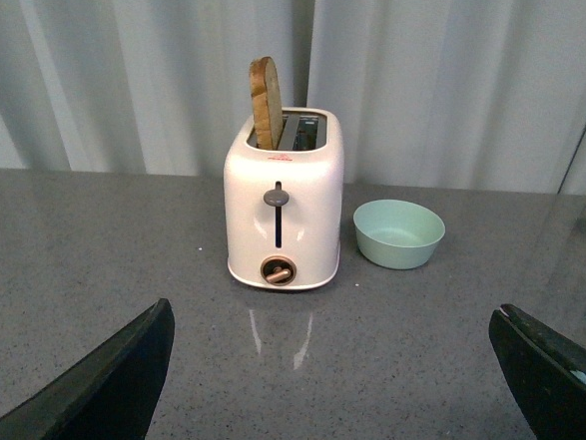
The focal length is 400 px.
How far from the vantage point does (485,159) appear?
2.333 ft

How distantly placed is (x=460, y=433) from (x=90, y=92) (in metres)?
0.728

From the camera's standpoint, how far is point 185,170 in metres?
0.749

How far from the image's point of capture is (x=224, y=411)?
33.6cm

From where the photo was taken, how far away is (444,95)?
0.647 m

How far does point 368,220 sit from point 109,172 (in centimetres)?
51.6

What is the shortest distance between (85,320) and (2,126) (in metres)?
0.501

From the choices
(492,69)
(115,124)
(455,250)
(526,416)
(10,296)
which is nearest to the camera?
(526,416)

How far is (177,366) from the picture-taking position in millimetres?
375

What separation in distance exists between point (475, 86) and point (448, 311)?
1.276 feet

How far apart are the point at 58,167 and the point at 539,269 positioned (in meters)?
0.844

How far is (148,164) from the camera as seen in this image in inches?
29.63

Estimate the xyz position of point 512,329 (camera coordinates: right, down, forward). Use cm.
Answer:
(5.0, 2.5, 9.0)

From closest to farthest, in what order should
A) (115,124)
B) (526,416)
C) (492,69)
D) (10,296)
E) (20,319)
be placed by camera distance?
(526,416), (20,319), (10,296), (492,69), (115,124)

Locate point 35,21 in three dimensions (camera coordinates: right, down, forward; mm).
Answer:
(-391, -301, 609)

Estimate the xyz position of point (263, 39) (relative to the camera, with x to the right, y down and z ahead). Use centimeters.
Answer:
(-4.5, -26.9, 60.0)

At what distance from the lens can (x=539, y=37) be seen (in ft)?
1.935

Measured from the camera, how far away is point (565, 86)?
620 mm

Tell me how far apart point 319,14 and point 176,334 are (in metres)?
0.473

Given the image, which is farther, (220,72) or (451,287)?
(220,72)

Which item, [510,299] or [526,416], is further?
[510,299]

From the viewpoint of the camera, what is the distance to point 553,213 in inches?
26.13
